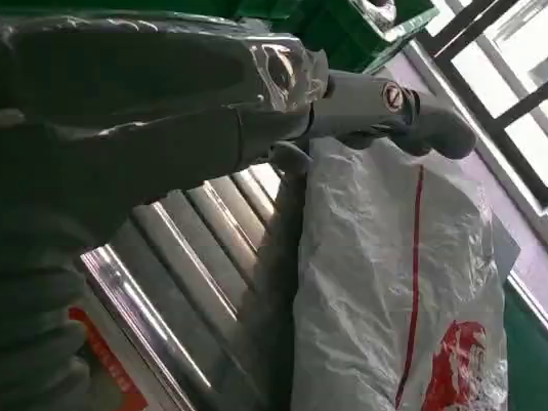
**depth of pixel (441, 286)
Measure in inches.**
Measured from the camera, pixel (441, 286) is 11.7 inches away.

**depth of pixel (412, 311)
Measure in inches.**
Measured from the camera, pixel (412, 311) is 11.0 inches away.

**depth of pixel (429, 273)
Measure in inches.**
Measured from the camera, pixel (429, 273) is 12.1 inches away.

**depth of pixel (214, 189)
Measure in inches.**
Measured from the camera, pixel (214, 189) is 13.8 inches away.

